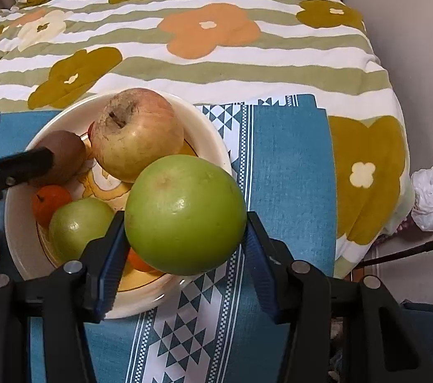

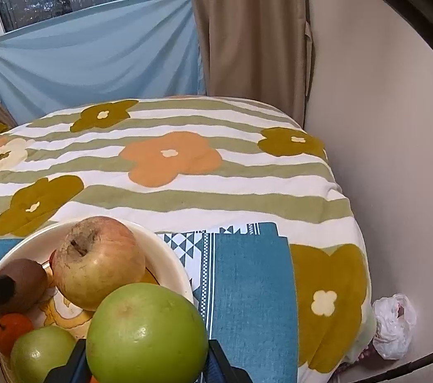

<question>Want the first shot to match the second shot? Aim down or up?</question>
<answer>up</answer>
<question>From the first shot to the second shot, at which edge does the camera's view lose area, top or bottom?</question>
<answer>bottom</answer>
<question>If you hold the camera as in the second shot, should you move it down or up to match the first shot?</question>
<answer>down</answer>
